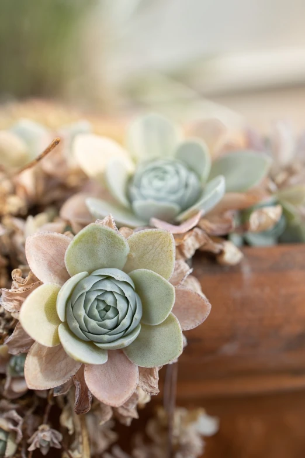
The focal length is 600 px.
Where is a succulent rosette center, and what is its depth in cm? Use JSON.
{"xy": [104, 308], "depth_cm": 19.6}
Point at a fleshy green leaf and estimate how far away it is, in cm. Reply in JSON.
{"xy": [41, 315], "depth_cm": 19.1}
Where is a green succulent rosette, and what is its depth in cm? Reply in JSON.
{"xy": [163, 174], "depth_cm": 24.2}
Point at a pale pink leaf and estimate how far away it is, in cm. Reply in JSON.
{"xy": [113, 379], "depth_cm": 19.6}
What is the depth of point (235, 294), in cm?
24.9
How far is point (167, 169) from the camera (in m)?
0.242
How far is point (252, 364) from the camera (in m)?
0.278
